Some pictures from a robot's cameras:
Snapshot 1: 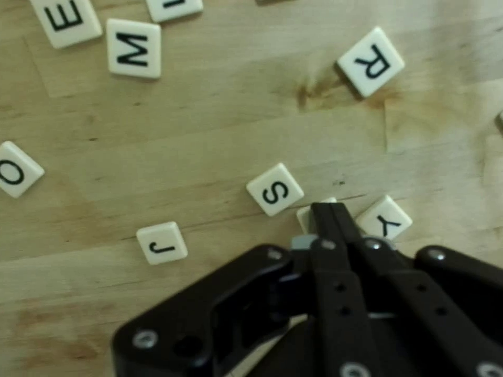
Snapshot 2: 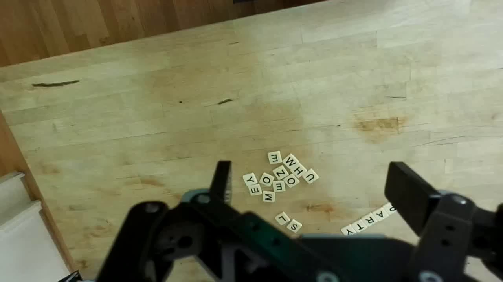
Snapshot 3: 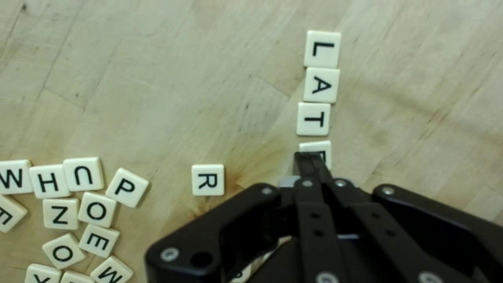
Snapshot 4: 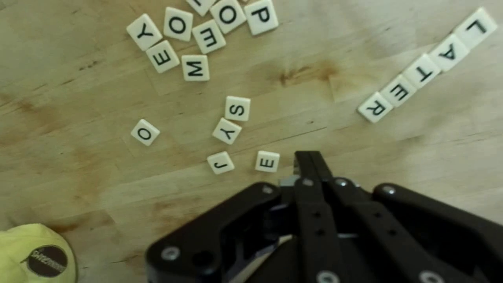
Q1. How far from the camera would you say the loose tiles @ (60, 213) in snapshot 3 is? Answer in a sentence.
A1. The image puts the loose tiles @ (60, 213) in snapshot 3 at a depth of 16.7 cm.

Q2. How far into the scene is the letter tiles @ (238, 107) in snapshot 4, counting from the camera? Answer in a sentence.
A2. The letter tiles @ (238, 107) in snapshot 4 is at a depth of 22.8 cm.

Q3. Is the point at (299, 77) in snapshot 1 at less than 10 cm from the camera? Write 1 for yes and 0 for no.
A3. 0

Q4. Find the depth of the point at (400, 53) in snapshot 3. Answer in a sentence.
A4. The image puts the point at (400, 53) in snapshot 3 at a depth of 16.3 cm.

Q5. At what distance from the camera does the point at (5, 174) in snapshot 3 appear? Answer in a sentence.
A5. The camera's distance to the point at (5, 174) in snapshot 3 comes out to 15.9 cm.

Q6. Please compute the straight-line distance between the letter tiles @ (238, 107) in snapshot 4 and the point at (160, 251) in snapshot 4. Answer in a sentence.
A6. The straight-line distance between the letter tiles @ (238, 107) in snapshot 4 and the point at (160, 251) in snapshot 4 is 15.5 cm.

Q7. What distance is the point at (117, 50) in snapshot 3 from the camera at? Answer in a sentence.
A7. The camera's distance to the point at (117, 50) in snapshot 3 comes out to 15.2 cm.

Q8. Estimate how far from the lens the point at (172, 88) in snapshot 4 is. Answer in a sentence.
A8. The point at (172, 88) in snapshot 4 lies at roughly 22.6 cm from the camera.

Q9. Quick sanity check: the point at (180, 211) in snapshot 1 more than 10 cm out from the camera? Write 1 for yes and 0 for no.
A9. 1

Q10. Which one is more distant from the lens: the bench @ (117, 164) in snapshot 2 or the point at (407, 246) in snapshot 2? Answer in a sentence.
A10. As for the bench @ (117, 164) in snapshot 2 and the point at (407, 246) in snapshot 2, the farther away is the bench @ (117, 164) in snapshot 2.

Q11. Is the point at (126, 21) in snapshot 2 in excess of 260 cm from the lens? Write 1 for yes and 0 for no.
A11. 0

